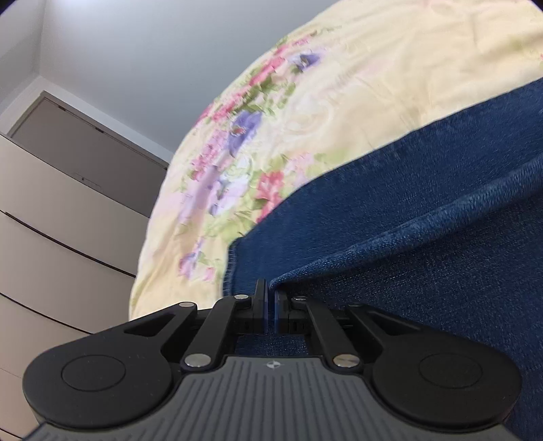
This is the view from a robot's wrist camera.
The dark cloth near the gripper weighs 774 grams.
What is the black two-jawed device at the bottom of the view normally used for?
It is normally used for grasping and moving objects.

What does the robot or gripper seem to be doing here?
It seems to be handling or folding a piece of cloth, with its jaws at a raised fold.

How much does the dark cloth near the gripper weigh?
774 grams

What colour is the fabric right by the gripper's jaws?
It is dark navy blue.

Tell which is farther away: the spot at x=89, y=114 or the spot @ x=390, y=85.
the spot at x=89, y=114

